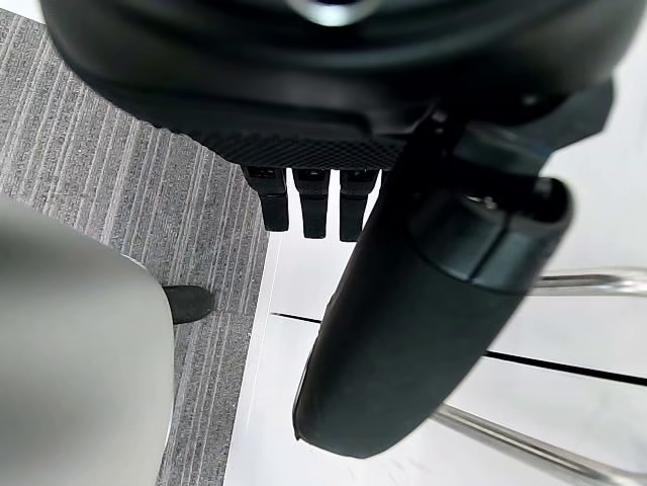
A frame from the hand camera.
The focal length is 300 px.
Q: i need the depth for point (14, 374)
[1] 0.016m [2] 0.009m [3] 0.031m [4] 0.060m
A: [4] 0.060m
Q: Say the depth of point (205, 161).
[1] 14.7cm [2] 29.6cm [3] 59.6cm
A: [3] 59.6cm
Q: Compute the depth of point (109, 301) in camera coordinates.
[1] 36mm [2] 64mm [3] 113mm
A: [3] 113mm
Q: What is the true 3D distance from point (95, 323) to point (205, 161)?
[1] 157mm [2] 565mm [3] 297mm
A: [2] 565mm
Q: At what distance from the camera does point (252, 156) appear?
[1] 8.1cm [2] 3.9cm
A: [1] 8.1cm
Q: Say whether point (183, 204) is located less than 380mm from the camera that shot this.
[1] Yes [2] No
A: [2] No
